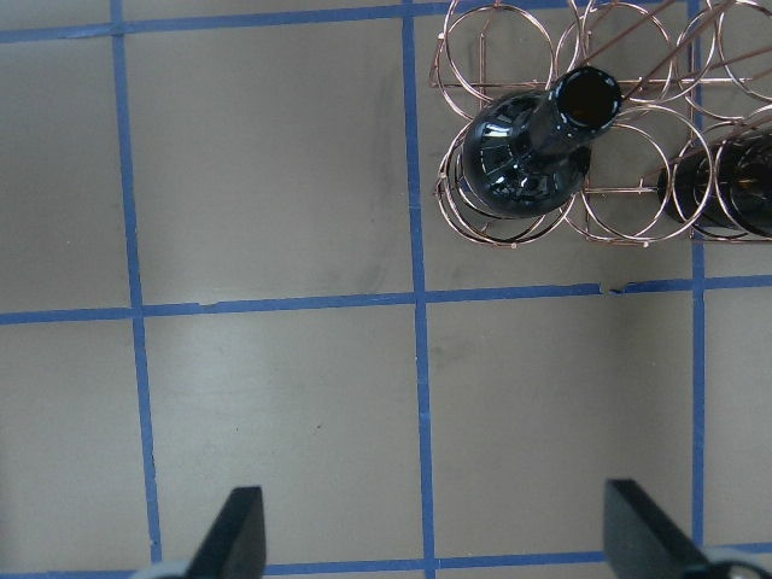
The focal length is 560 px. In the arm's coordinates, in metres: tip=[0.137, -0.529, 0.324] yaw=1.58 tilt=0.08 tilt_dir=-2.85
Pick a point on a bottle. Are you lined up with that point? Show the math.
Bottle: at (526, 144)
Spot straight below the gripper: (412, 349)
Gap right in the image ≈ 0.054 m
Gap up in the image ≈ 0.127 m
Image right, in the arm's axes = (cos(yaw), sin(yaw)) = (cos(1.58), sin(1.58)) = (-0.009, 1.000)
Image up, in the arm's axes = (-sin(yaw), cos(yaw)) = (-1.000, -0.009)
Move = gap right · image right + gap up · image up = 0.054 · (-0.009, 1.000) + 0.127 · (-1.000, -0.009) = (-0.127, 0.053) m
New position = tip + move = (0.137, -0.529) + (-0.127, 0.053) = (0.010, -0.476) m
Length of the move = √((-0.127)² + 0.053²) = 0.138 m
Lined up (within 0.02 m)? 0.138 ≥ 0.02, so no
